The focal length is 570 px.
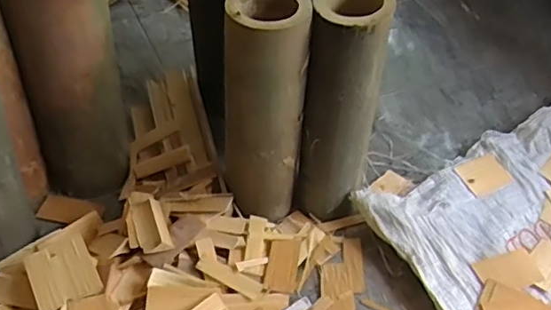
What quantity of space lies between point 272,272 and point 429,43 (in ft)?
1.816

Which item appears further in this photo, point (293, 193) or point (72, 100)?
point (293, 193)

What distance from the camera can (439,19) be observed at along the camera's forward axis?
1.042m

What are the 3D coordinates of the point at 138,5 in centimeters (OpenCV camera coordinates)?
(-24.3, -26.6, 102.8)

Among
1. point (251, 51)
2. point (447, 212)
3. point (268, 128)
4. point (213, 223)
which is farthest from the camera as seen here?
point (447, 212)

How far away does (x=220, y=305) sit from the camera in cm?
57.1

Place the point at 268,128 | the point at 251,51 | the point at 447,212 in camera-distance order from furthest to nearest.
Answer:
the point at 447,212 → the point at 268,128 → the point at 251,51

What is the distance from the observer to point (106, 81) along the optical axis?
24.36 inches

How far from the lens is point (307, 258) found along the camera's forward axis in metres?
0.642

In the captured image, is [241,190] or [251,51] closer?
[251,51]

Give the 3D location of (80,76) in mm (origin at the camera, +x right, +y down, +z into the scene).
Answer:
(-200, -80, 597)

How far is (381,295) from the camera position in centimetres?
62.8

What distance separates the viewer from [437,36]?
0.995 metres

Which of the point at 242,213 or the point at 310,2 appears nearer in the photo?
the point at 310,2

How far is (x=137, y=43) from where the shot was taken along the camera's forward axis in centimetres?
95.4

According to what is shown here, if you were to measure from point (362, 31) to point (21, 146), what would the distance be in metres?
0.396

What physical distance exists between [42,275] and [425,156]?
491mm

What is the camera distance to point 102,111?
634 millimetres

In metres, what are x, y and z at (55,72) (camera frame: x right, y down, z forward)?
(-0.222, -0.084, 0.588)

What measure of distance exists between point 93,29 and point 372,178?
0.379m

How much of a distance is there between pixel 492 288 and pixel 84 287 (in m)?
0.438

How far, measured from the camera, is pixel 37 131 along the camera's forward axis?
0.666 meters

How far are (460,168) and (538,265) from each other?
0.543 ft
